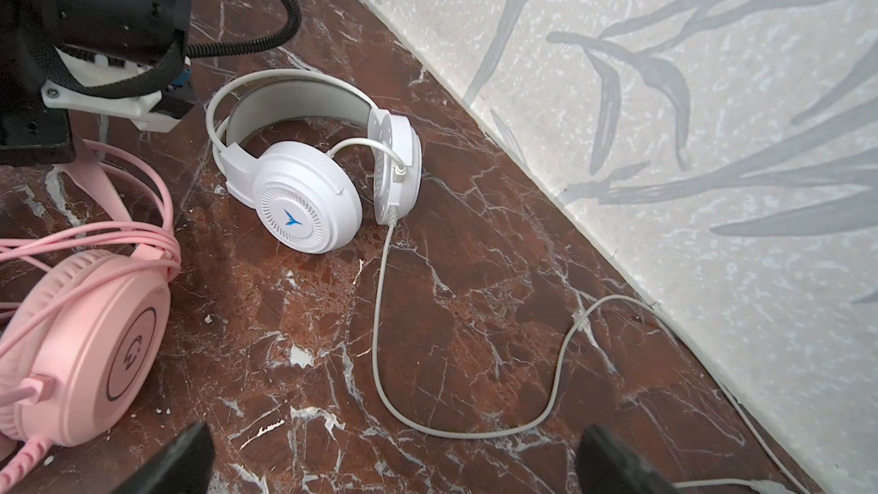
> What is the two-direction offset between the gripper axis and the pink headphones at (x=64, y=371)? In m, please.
0.158 metres left, 0.053 metres down
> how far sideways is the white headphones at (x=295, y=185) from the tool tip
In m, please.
0.068 metres left
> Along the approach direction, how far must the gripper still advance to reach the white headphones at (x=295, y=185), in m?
0.204 metres
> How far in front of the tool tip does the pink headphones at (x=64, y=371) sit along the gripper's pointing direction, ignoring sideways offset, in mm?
73 millimetres
